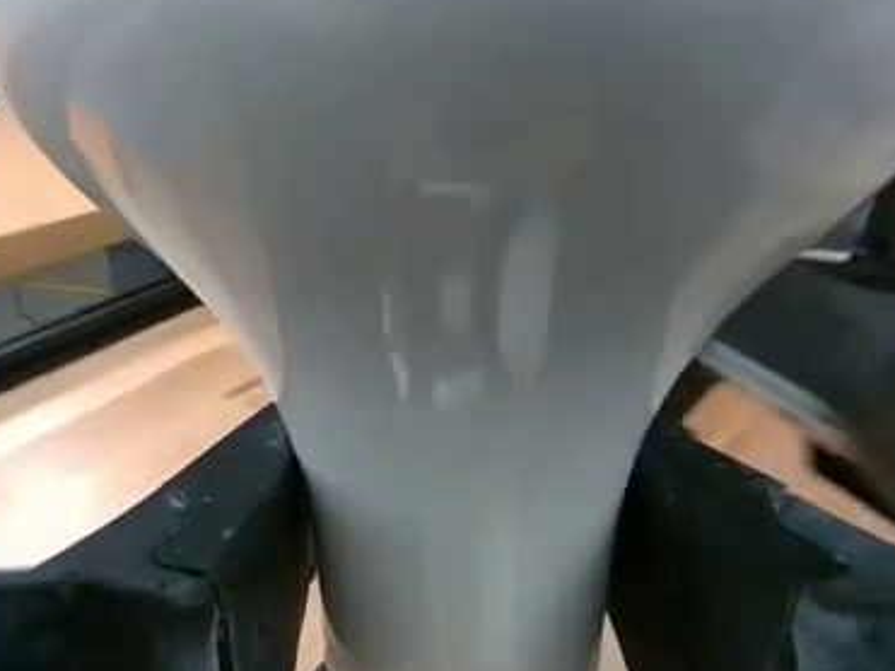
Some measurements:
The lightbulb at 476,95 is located 2.6 inches from the end effector's fingertips.
